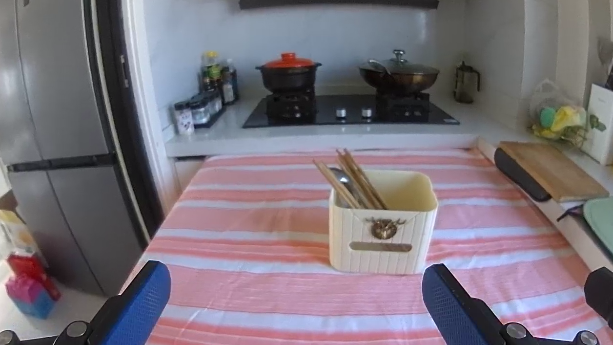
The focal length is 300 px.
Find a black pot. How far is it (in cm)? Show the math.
Location: (279, 79)
Opposite edges: (262, 79), (315, 77)
Size in the image = √((315 − 262)² + (79 − 77)²) = 53 px
Actual size ≈ 19.6 cm
Depth = focal length × actual size / size in the image = 300 × 19.6 / 53 = 110.9 cm
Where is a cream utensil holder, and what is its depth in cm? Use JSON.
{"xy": [390, 243], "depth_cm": 42.4}
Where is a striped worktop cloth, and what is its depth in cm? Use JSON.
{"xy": [263, 339], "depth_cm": 36.2}
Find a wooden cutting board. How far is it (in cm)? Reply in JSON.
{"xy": [545, 163], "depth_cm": 58.8}
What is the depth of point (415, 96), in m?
1.048
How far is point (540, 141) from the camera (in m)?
0.769
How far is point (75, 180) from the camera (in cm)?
94.3
